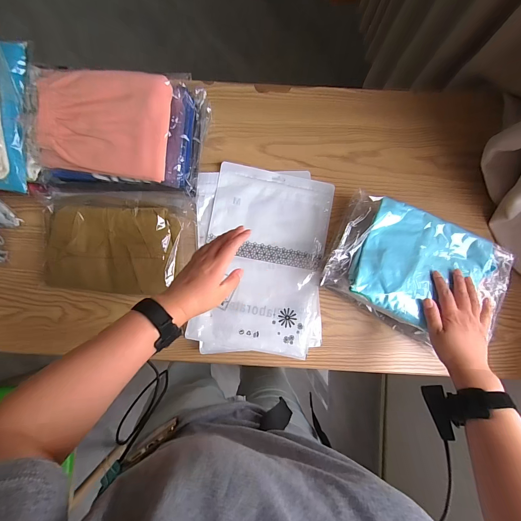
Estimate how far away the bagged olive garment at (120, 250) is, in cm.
55.6
